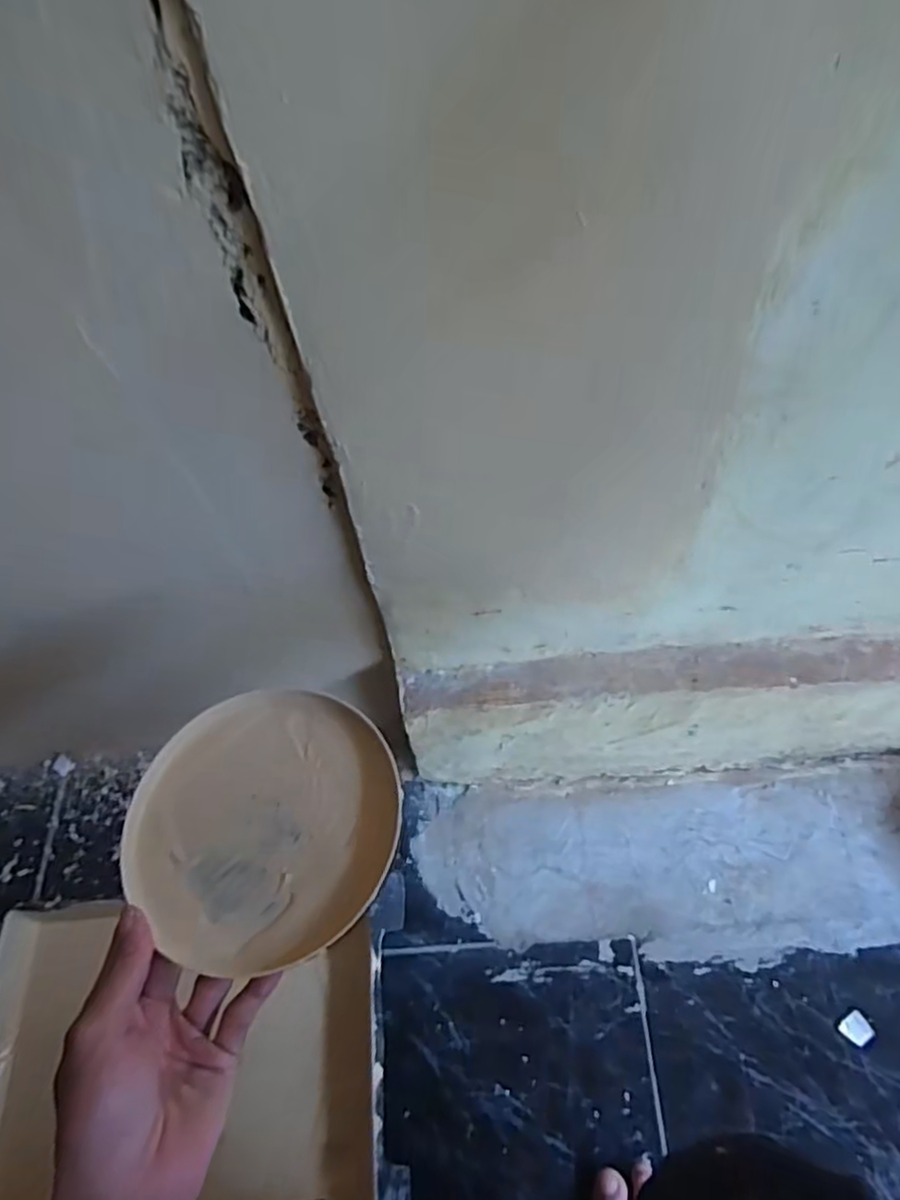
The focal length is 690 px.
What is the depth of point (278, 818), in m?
0.354
